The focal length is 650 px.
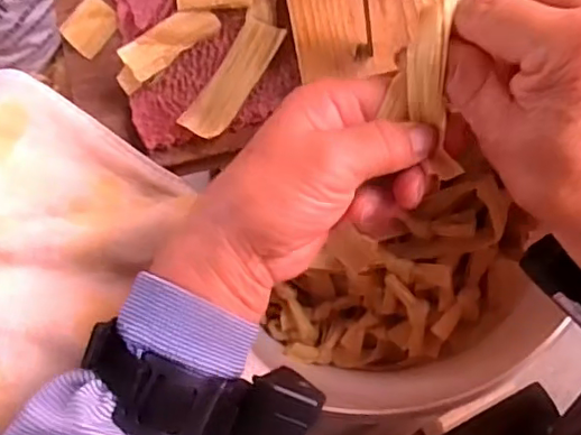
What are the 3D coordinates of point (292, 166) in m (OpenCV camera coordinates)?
(0.001, -0.021, 0.272)

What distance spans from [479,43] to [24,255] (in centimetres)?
22.3

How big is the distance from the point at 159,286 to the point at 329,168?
89mm

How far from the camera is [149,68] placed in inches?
15.40

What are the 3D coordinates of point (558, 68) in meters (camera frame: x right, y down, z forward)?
(0.099, -0.054, 0.247)

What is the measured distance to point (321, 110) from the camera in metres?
0.291

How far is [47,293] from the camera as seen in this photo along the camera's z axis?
0.312 meters

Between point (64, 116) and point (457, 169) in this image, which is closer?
point (457, 169)

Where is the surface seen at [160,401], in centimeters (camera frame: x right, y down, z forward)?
(-5.6, 8.0, 27.5)

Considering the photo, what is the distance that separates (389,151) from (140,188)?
0.175m

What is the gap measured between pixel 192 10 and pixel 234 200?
17.0 centimetres

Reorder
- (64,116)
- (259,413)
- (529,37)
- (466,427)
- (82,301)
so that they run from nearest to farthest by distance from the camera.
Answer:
(529,37) < (259,413) < (82,301) < (64,116) < (466,427)

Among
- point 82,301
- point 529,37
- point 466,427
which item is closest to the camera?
point 529,37

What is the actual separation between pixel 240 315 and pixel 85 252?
89mm

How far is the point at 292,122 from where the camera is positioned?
0.283 meters

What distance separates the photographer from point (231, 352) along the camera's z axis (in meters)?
0.298

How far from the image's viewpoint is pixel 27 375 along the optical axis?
311 mm

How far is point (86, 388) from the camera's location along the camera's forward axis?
27.7cm

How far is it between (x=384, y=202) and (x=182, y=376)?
4.78 inches

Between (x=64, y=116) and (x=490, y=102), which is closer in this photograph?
(x=490, y=102)

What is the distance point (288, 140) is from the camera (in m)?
0.276

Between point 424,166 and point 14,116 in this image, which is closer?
point 424,166

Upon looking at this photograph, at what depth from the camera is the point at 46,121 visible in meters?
0.363
